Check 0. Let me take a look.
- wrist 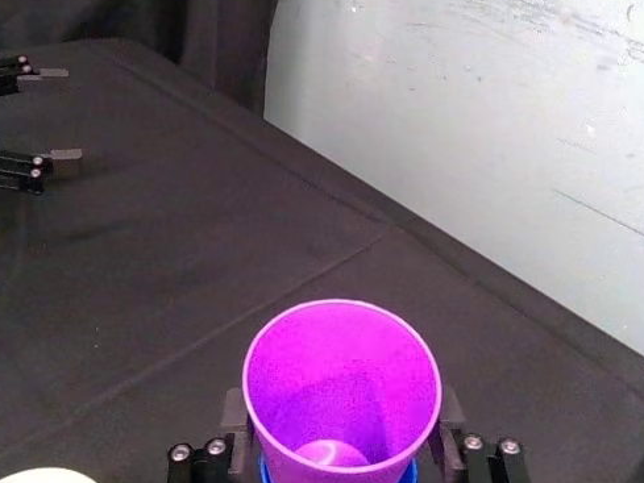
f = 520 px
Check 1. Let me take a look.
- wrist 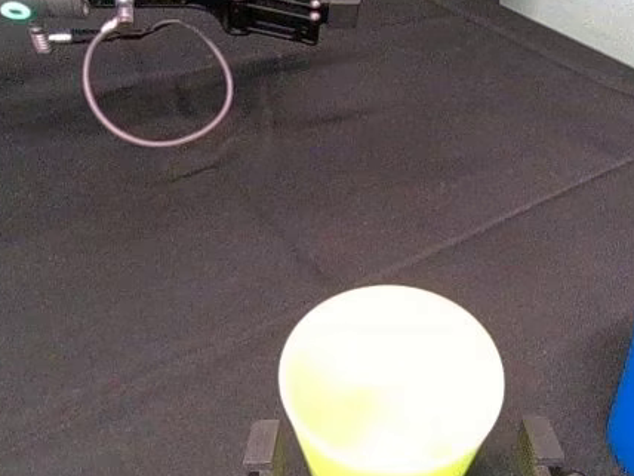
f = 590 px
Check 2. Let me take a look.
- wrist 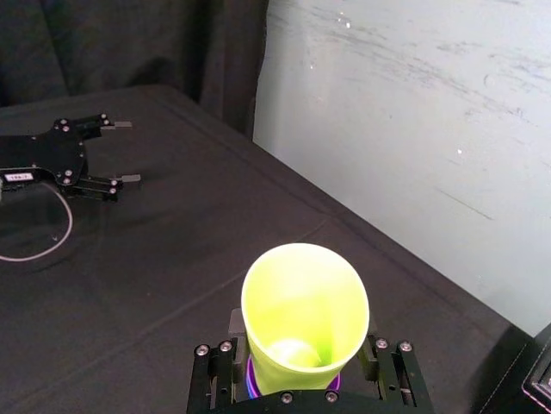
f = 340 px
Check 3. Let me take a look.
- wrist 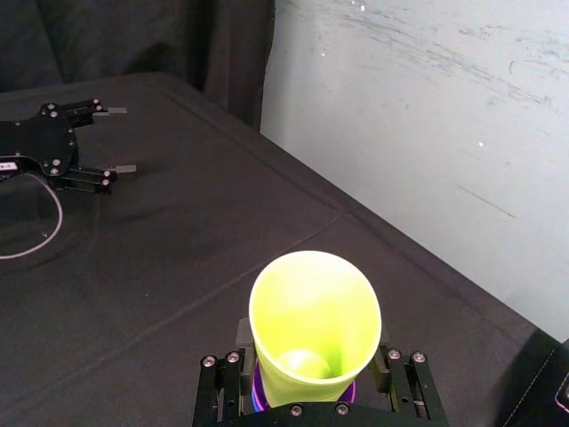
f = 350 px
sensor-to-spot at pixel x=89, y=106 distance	362 mm
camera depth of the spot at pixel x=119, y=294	351 mm
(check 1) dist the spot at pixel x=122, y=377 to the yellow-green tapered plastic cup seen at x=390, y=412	132 mm
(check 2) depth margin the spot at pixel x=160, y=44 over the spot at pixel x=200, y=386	608 mm
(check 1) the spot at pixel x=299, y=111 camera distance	441 mm
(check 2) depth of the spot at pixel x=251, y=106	830 mm
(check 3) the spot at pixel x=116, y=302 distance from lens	343 mm
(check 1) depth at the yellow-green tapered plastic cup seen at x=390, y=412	201 mm
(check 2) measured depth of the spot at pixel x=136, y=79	780 mm
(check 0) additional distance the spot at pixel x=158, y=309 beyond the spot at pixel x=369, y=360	189 mm
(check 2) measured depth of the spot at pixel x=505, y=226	601 mm
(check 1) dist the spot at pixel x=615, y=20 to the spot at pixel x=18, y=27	722 mm
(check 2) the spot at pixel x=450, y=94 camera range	597 mm
